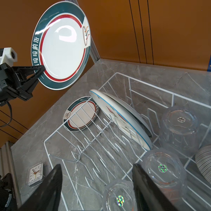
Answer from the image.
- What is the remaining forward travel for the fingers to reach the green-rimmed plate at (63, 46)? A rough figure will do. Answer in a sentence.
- The gripper's remaining advance to be level with the green-rimmed plate at (63, 46) is 28 centimeters.
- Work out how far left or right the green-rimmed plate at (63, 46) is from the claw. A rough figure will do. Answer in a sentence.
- The TCP must translate sideways to align with the green-rimmed plate at (63, 46), by 9 centimeters to the left.
